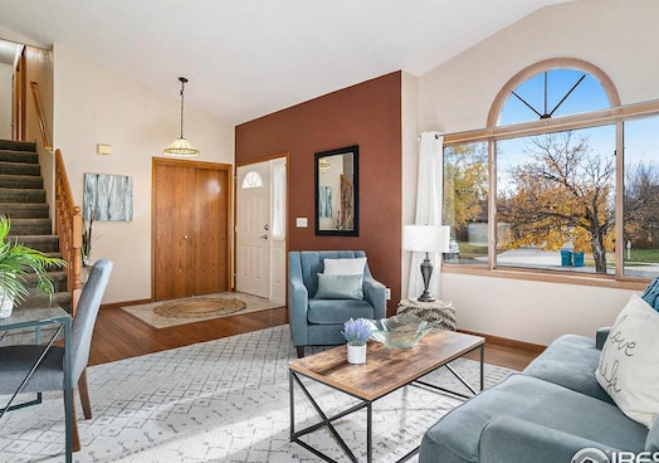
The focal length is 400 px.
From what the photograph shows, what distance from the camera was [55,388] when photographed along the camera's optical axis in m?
1.80

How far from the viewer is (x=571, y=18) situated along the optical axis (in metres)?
3.53

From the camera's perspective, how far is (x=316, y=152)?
5200 millimetres

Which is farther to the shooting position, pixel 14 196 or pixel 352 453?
pixel 14 196

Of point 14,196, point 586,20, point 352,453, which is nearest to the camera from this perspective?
point 352,453

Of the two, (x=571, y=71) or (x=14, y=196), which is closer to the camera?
(x=571, y=71)

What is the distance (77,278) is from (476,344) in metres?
3.58

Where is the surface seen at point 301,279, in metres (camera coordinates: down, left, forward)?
(0.45, 0.27, 3.72)

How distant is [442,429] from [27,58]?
24.7 ft

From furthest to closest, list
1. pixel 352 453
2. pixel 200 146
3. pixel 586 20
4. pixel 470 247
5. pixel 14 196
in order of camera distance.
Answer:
1. pixel 200 146
2. pixel 14 196
3. pixel 470 247
4. pixel 586 20
5. pixel 352 453

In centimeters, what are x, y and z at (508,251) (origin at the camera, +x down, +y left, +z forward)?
(19, -175, 398)

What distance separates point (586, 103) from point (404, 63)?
1.71 m

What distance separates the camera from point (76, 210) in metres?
3.72

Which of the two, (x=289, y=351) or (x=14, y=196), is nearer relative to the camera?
(x=289, y=351)

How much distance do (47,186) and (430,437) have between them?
18.4ft

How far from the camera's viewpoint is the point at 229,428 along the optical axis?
220 centimetres

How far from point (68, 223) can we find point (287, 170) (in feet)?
8.91

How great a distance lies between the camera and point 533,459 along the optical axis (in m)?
1.07

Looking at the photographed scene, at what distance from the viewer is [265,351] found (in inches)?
141

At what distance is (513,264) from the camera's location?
394cm

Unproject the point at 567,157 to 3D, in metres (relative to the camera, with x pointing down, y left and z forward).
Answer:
(-0.65, -2.11, 3.63)

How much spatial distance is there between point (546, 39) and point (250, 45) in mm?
2848

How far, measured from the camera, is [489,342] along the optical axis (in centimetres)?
391
